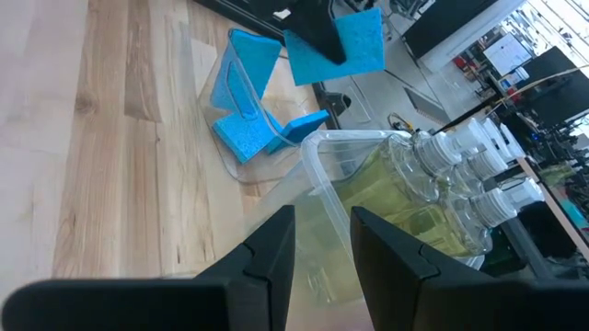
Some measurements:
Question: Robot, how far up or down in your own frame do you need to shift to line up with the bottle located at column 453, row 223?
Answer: 7.9 centimetres down

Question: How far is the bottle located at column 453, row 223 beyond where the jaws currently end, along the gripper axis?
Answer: 12.5 centimetres

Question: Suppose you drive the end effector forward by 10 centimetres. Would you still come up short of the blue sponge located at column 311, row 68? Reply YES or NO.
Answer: YES

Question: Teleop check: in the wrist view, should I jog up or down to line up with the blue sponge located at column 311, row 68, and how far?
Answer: 4.3 centimetres up

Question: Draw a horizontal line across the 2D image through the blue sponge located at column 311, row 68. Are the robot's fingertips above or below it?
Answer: below

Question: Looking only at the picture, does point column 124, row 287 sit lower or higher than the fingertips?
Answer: lower

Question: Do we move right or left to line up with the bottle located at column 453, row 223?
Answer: right

